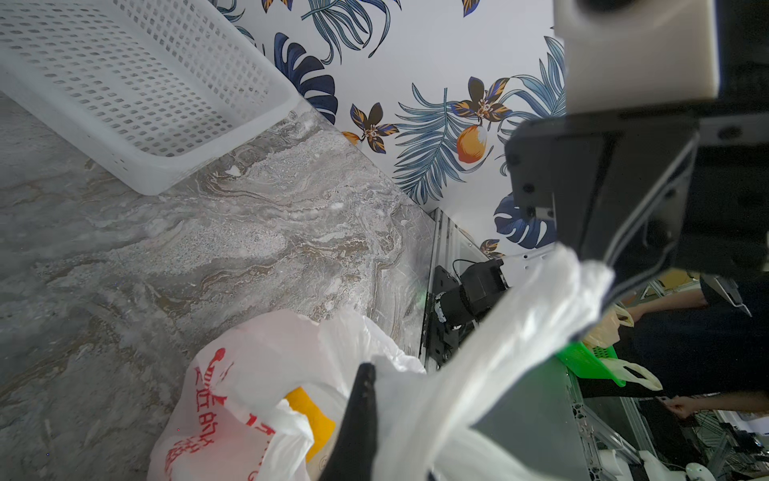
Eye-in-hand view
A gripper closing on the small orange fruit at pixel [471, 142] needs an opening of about 6.7cm.
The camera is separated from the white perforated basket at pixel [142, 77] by 37.5cm.
